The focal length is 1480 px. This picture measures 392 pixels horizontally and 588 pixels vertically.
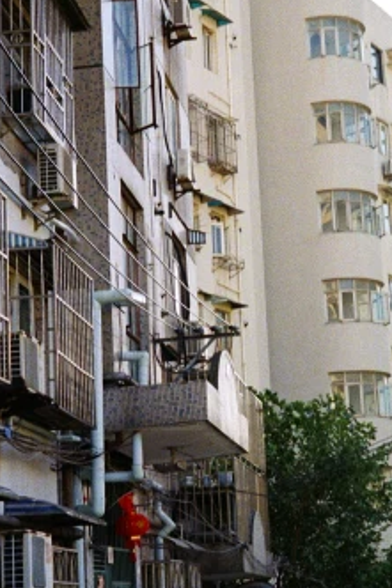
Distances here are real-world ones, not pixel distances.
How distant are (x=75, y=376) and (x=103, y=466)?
1.65 metres

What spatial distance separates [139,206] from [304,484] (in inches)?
501

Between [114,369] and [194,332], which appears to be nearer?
[114,369]

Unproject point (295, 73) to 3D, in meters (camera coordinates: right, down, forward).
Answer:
(2.86, -6.36, 42.57)

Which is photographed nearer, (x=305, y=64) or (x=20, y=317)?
(x=20, y=317)

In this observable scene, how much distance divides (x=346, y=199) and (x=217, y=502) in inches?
707

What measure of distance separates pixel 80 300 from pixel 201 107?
21.6 metres

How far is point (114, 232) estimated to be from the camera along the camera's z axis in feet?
60.3

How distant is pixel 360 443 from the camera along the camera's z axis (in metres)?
32.4

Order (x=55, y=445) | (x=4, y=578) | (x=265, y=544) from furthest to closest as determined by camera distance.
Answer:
(x=265, y=544)
(x=55, y=445)
(x=4, y=578)

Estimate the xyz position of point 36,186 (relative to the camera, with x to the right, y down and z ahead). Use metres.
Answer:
(-1.67, -1.12, 15.46)

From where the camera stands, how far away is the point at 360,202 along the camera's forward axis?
4209 centimetres

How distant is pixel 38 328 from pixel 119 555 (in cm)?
446

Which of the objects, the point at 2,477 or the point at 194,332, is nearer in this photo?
the point at 2,477

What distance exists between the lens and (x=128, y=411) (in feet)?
57.2

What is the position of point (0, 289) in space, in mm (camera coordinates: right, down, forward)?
(-1678, -38, 12742)

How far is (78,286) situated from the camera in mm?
16141

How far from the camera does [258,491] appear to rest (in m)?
27.9

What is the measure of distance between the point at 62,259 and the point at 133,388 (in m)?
2.45

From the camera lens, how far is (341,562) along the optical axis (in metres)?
31.3

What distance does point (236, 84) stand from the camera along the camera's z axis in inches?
1563

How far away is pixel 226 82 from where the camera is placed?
38950mm

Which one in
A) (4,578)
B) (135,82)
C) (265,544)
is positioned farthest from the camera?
(265,544)
